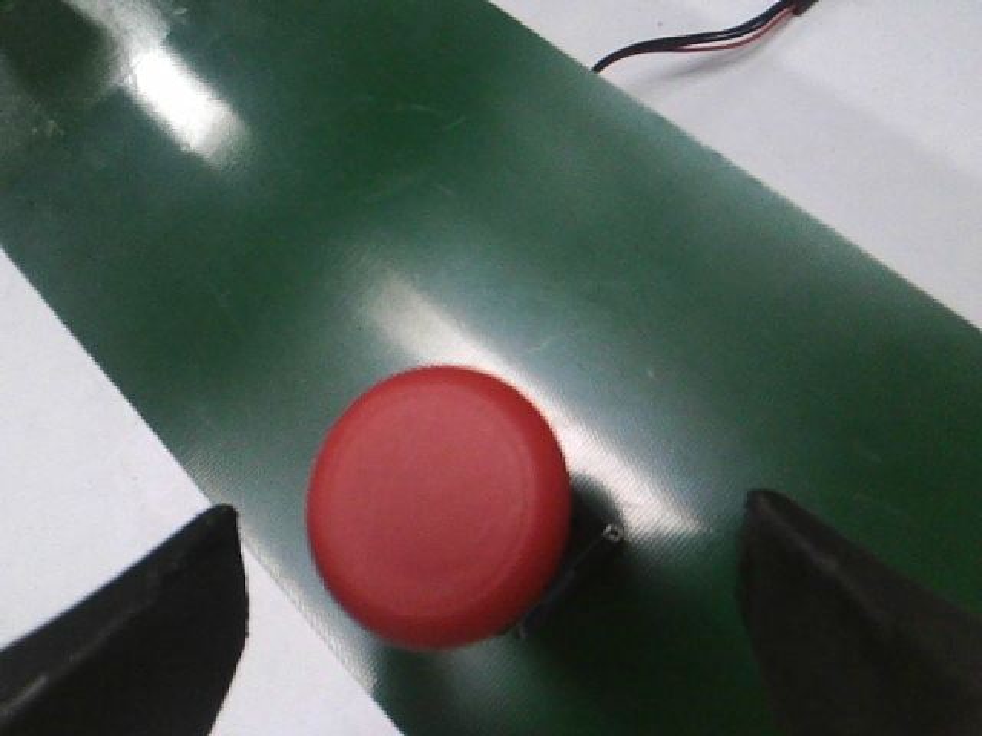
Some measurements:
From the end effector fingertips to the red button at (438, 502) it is 3 cm.
